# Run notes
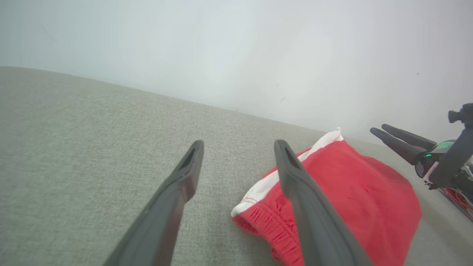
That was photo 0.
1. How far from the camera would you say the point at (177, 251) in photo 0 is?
13.4 centimetres.
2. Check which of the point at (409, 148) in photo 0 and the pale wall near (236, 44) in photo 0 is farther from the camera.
The pale wall near (236, 44) in photo 0.
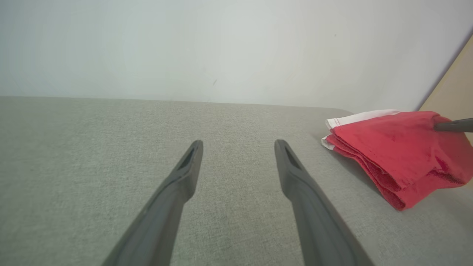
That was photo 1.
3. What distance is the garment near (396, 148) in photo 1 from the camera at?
26.6 centimetres.
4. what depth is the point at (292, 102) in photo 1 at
67.6 centimetres.
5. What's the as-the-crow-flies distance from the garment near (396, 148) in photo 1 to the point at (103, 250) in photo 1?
38.0 centimetres.
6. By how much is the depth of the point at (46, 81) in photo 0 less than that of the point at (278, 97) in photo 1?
38.4 centimetres.
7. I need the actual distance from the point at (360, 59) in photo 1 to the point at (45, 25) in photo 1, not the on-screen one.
94.0 centimetres.
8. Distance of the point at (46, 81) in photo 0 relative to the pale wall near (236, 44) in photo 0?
36.7 centimetres.
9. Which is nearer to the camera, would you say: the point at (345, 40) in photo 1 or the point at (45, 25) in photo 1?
The point at (45, 25) in photo 1.
